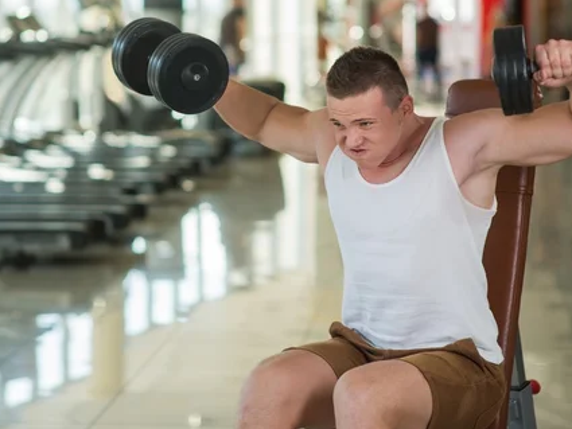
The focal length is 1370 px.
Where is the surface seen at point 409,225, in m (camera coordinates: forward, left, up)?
(2.55, -0.23, -0.02)

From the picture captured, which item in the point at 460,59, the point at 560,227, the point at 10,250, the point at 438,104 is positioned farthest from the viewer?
the point at 460,59

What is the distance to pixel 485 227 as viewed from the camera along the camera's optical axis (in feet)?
8.62

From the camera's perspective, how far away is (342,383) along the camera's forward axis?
2.37 meters

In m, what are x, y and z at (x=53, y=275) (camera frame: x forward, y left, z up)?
(6.50, 1.11, -0.29)

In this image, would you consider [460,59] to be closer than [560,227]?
No

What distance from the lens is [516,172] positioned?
2816mm

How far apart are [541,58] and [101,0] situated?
9667 millimetres

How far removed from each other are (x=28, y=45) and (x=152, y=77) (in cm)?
688

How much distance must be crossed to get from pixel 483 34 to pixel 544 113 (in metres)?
27.3

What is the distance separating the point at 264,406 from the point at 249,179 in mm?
8354

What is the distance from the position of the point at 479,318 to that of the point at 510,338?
20cm

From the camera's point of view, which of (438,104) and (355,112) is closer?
(355,112)

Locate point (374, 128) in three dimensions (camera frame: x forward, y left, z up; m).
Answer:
(2.53, -0.16, 0.16)

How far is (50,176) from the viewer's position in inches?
352

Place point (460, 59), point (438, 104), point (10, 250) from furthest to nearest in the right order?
point (460, 59), point (438, 104), point (10, 250)

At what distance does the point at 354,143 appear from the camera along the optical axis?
2.53 meters

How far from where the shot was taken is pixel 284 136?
113 inches

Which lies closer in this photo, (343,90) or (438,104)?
(343,90)

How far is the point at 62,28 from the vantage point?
1589 cm

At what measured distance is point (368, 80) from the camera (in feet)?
8.26

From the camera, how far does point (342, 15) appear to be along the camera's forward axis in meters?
25.9

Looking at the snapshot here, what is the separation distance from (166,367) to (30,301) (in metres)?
1.36
